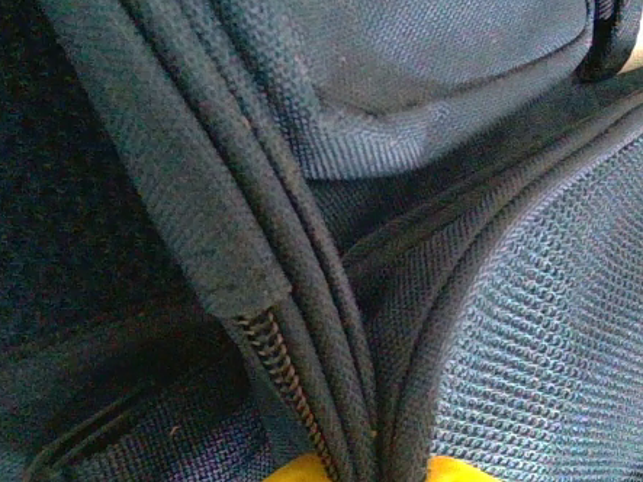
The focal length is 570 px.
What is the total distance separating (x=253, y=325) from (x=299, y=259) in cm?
1.1

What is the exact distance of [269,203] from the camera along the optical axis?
7.6 cm

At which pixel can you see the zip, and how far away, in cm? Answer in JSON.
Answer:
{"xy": [283, 370], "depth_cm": 7.7}

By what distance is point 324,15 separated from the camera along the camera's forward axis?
0.351ft

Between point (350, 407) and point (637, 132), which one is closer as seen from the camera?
point (350, 407)

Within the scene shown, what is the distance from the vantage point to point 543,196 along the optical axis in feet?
0.373

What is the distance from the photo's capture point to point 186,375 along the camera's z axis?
0.111m

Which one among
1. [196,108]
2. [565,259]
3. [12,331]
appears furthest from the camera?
[565,259]

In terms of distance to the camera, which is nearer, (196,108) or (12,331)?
(196,108)

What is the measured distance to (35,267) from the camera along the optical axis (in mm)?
100

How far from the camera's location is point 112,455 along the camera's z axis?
101 mm

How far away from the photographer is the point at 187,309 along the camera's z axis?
0.112 meters

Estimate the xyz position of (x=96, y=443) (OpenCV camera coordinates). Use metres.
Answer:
(-0.040, 0.036, 0.102)

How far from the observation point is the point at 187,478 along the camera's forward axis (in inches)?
4.16

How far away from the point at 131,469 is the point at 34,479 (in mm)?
16

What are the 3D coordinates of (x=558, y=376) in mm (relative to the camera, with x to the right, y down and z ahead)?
(54, 31, 122)

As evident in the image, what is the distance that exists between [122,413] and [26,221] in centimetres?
3.7

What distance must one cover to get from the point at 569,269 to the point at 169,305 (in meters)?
0.086
